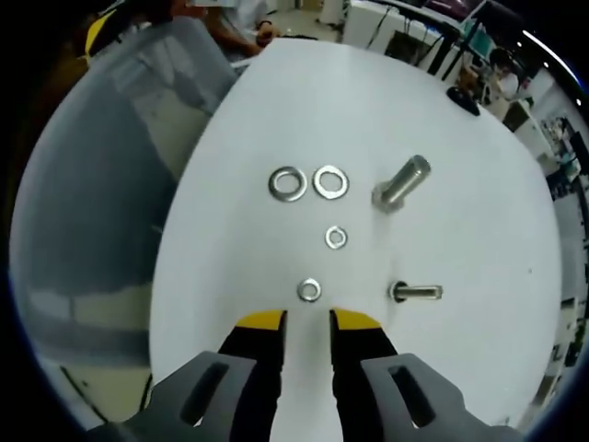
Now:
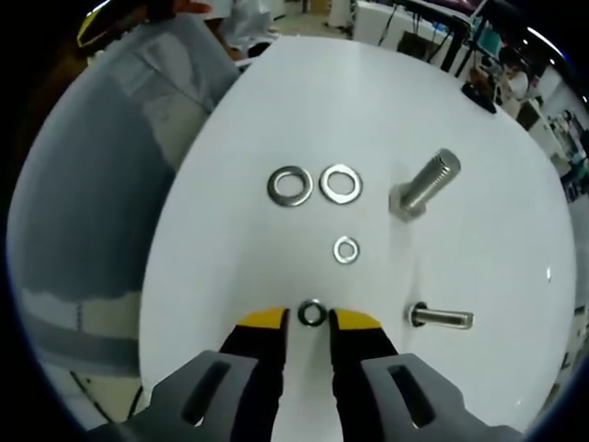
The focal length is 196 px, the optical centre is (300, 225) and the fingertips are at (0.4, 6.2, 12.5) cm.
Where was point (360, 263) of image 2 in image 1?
[348, 248]
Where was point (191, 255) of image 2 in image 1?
[200, 249]
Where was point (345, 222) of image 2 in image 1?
[334, 214]
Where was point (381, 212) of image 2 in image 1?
[365, 206]
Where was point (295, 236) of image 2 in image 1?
[293, 226]
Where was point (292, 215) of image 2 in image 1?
[289, 209]
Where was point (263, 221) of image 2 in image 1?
[264, 215]
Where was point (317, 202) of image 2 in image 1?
[311, 197]
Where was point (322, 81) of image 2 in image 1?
[314, 86]
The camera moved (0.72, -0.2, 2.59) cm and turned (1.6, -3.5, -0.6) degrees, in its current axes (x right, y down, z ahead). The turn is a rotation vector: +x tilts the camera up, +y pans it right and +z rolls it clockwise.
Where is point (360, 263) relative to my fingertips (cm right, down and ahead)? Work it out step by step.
In image 1: (348, 248)
Lens distortion: small
Without the rotation = (348, 248) rotated by (-1.6, 3.5, 0.6) degrees = (361, 255)
Shift in y = 255 - 263 = -8 px, too small to triangulate
Estimated depth ~ 13.1 cm
Right of the camera ~ 4.2 cm
Down from the camera ~ 2.7 cm
From the fingertips = (right, down, depth) - fingertips = (4.2, 2.7, 13.1) - (0.4, 6.2, 12.5) = (3.8, -3.5, 0.6) cm
Between the fingers? no
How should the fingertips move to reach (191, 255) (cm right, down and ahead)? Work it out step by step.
In image 1: (200, 249)
Lens distortion: too large to triangulate
Estimated depth ~ 13.5 cm
Right of the camera ~ -8.5 cm
Down from the camera ~ 2.4 cm
From the fingertips = (right, down, depth) - fingertips = (-8.5, 2.4, 13.5) - (0.4, 6.2, 12.5) = (-8.9, -3.8, 1.0) cm
Between the fingers? no
